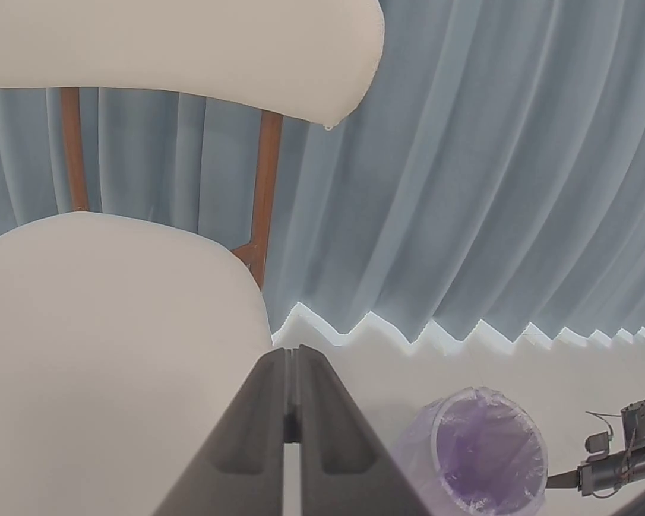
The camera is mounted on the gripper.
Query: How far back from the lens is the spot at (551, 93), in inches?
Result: ~21in
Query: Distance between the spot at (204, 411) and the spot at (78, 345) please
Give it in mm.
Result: ~126mm
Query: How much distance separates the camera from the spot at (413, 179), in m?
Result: ~0.60m
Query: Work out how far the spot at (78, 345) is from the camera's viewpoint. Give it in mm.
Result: ~221mm
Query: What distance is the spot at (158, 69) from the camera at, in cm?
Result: ~27cm
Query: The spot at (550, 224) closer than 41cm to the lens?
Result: No
